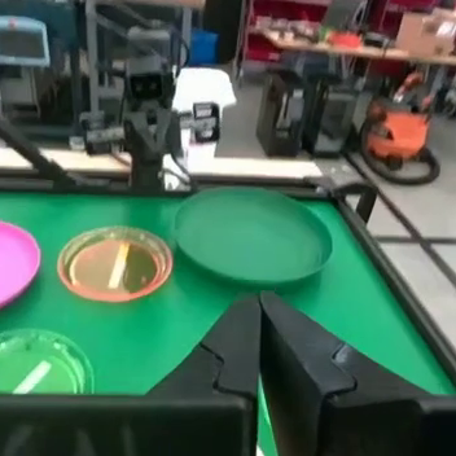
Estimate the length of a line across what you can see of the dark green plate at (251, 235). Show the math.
Real span ≈ 23.9 cm
Opposite edges: (175, 237), (329, 237)
Span in the image = 329 - 175 = 154 px
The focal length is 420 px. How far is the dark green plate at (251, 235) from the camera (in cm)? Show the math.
Depth = focal length · real span / span in the image = 420 · 23.9 / 154 = 65.2 cm
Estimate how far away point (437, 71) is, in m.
2.929
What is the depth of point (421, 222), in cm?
242.0
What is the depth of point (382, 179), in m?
2.807
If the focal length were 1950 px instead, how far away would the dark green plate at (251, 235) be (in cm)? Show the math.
Depth = focal length · real span / span in the image = 1950 · 23.9 / 154 = 302.6 cm
